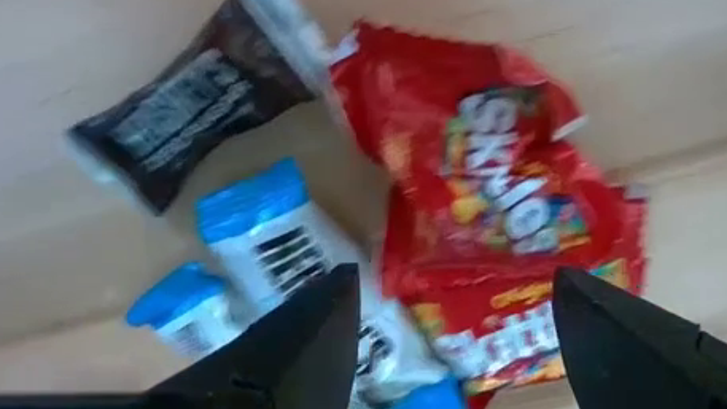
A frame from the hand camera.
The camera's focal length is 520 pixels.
Which one is closer up, the point at column 129, row 328 or the point at column 142, row 69? Use a full sentence.
Between the point at column 129, row 328 and the point at column 142, row 69, the one that comes first in depth is the point at column 142, row 69.

Which one is closer up, the point at column 96, row 338 or the point at column 576, row 357? Use a full sentence.
Between the point at column 96, row 338 and the point at column 576, row 357, the one that comes first in depth is the point at column 576, row 357.

Which one is closer up, the point at column 611, row 231 or the point at column 83, row 225? Use a full sentence.
Between the point at column 611, row 231 and the point at column 83, row 225, the one that comes first in depth is the point at column 611, row 231.

In three-dimensional space, how far apart are the point at column 129, row 328 and the point at column 96, row 338? Use a full sentence.
The straight-line distance between the point at column 129, row 328 and the point at column 96, row 338 is 1.2 centimeters.

What is the distance between the camera and the point at column 150, row 46? Use a full sentence.
The point at column 150, row 46 appears at a camera distance of 14.0 centimeters.

